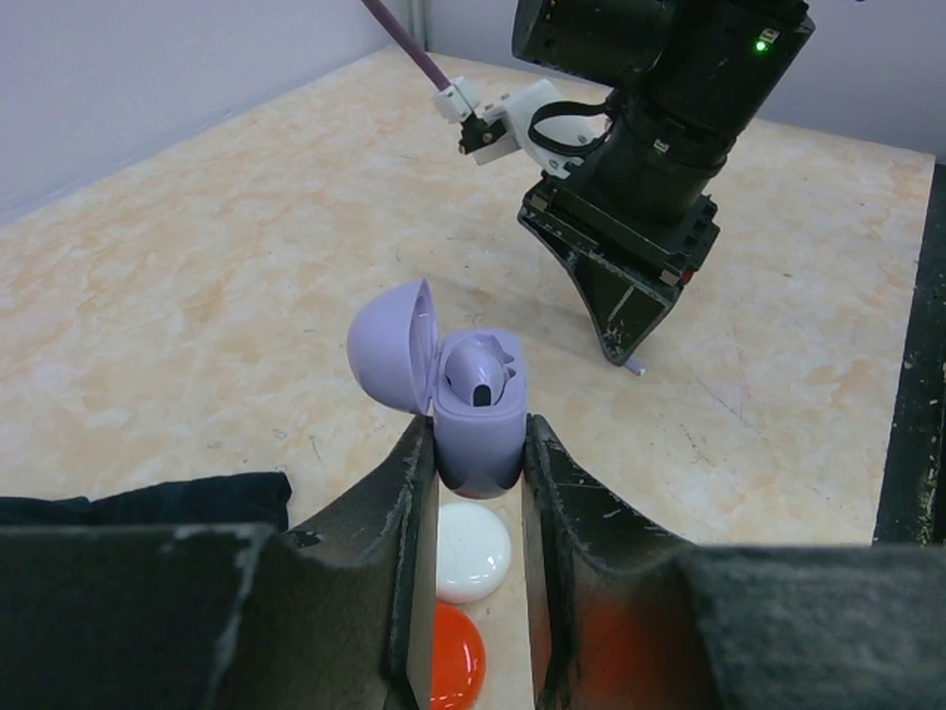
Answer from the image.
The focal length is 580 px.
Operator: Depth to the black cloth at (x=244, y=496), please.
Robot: 0.283 metres
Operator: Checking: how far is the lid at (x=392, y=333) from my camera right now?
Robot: 0.117 metres
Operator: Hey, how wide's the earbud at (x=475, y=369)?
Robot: 0.014 metres
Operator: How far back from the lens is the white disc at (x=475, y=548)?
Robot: 0.272 metres
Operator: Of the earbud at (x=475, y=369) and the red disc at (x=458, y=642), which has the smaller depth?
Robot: the earbud
